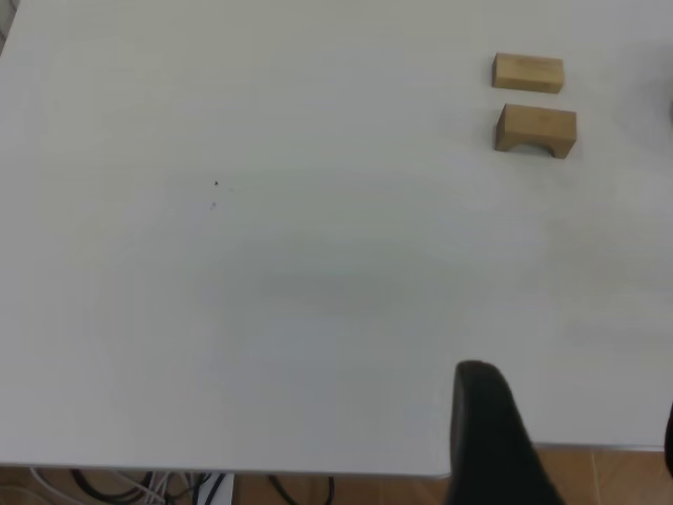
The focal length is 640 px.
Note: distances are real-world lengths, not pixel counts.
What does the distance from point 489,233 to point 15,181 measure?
15.74 inches

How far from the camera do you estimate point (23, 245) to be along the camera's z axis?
52.1cm

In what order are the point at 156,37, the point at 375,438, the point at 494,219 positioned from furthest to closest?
the point at 156,37 → the point at 494,219 → the point at 375,438

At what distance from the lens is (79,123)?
0.576 metres

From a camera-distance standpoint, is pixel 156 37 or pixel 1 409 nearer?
pixel 1 409

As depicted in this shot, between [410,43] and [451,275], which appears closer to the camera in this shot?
[451,275]

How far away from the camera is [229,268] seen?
51.4 cm

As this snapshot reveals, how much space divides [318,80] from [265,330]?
25.1 cm

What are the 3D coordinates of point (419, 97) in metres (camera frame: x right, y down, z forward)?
(0.069, -0.150, 0.595)

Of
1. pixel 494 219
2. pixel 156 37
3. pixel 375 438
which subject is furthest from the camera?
pixel 156 37

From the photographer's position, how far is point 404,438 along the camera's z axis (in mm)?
458

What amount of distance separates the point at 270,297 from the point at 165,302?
81mm

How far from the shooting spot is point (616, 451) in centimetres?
45.9

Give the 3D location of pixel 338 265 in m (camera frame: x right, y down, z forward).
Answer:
(-0.005, 0.004, 0.517)

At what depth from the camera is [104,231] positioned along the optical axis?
20.79 inches

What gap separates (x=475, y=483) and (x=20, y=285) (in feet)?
1.643

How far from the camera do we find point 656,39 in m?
0.629

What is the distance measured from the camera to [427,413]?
46.5cm

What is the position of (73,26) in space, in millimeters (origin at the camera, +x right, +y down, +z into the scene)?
(-261, -225, 627)

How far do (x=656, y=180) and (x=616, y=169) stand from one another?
0.034 meters

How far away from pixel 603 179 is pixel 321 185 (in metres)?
0.242

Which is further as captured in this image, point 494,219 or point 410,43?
point 410,43

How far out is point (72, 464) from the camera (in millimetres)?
449
